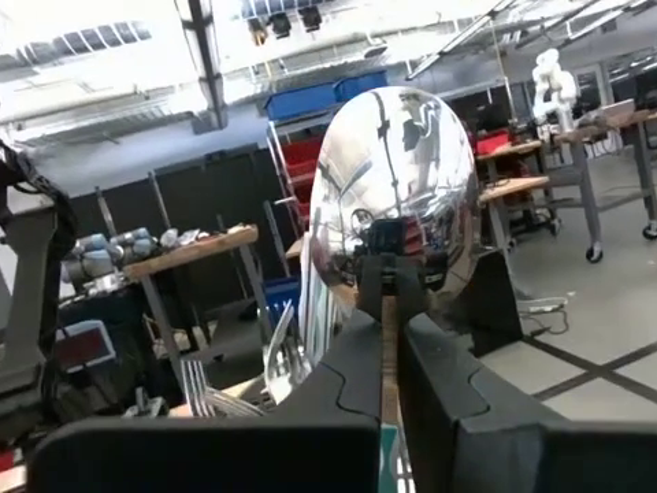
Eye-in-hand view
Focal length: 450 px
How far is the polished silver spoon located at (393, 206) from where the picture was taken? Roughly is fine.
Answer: 0.1m
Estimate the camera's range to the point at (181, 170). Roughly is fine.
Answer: 4.5m
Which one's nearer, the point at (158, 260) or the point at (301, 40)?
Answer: the point at (158, 260)
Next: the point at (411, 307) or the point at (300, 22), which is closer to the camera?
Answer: the point at (411, 307)
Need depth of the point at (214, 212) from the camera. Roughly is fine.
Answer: 4.4m
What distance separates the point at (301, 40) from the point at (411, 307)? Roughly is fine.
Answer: 5.1m
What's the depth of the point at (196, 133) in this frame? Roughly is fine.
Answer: 4.7m
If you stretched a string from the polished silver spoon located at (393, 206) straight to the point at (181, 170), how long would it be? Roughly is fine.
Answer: 4.6m
